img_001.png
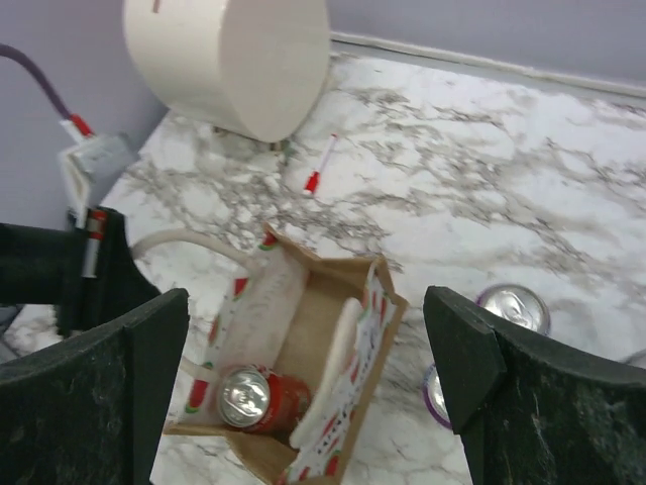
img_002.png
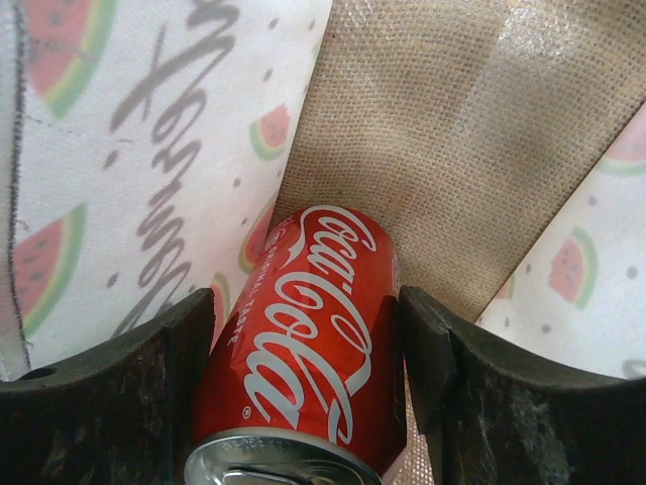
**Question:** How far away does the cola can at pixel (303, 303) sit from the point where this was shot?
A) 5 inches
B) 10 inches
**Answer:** A

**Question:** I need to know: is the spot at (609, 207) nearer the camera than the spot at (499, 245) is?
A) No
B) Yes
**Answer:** B

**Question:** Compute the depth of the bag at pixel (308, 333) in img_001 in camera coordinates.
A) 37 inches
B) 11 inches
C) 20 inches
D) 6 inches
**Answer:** C

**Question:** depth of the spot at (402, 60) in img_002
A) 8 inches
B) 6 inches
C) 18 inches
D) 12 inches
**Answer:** B

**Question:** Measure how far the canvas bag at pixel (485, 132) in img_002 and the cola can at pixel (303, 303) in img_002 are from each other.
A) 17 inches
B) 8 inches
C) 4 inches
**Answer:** C

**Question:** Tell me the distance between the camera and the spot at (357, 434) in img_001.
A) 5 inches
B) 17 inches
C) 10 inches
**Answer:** B

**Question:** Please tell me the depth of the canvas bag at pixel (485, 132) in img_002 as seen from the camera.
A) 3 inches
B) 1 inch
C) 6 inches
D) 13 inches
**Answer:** C

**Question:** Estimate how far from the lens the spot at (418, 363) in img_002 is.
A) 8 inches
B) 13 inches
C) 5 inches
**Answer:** C

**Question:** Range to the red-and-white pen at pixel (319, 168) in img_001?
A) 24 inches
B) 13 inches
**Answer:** A

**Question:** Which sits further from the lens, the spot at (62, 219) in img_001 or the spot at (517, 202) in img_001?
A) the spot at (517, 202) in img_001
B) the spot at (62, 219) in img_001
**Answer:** B

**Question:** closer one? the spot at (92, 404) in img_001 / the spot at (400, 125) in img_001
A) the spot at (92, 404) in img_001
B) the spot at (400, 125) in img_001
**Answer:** A

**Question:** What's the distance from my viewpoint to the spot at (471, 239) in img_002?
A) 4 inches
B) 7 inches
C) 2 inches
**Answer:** B

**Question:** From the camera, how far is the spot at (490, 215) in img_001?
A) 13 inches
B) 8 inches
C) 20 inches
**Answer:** C

